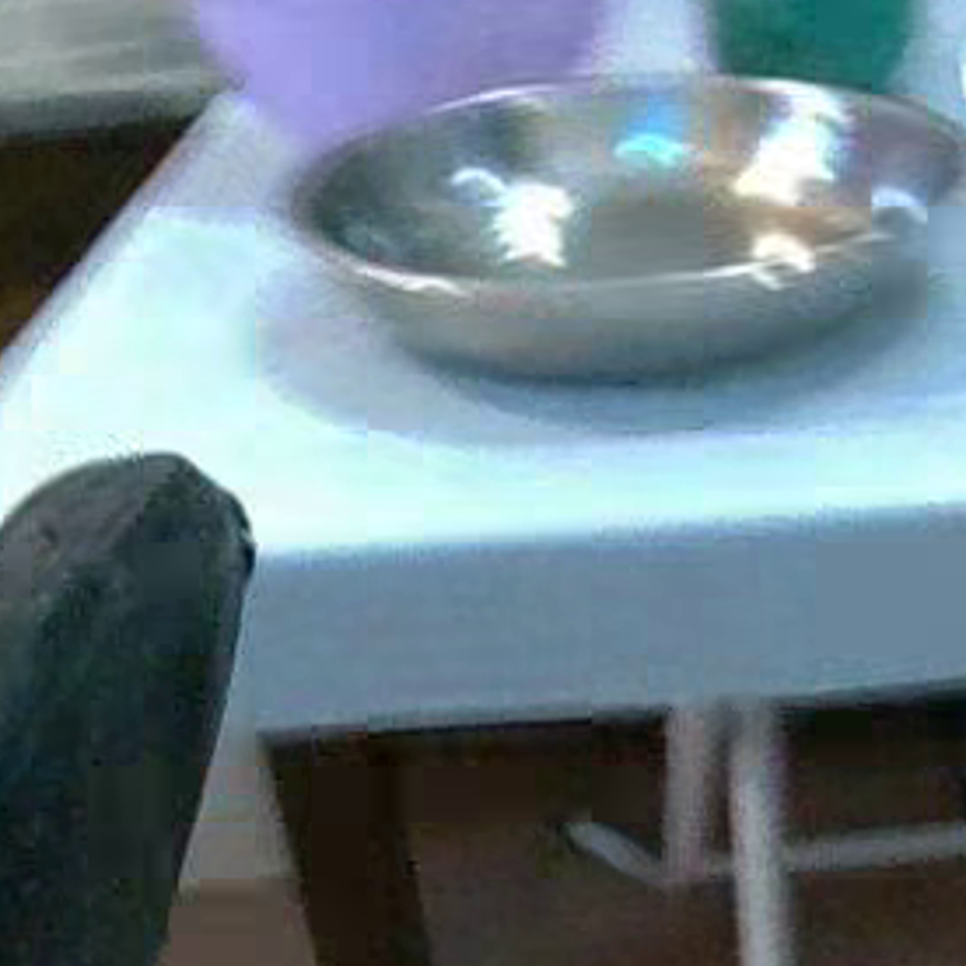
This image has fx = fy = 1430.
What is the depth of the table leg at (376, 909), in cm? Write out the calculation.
Actual size ≈ 7.0 cm
Opposite edges: (309, 920), (416, 904)
Size in the image = √((416 - 309)² + (920 - 904)²) = 108 px
Distance from the camera = focal length × actual size / size in the image = 1430 × 7.0 / 108 = 92.7 cm
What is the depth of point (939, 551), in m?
0.252
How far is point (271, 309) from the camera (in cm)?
35.8
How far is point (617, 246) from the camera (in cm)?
36.2
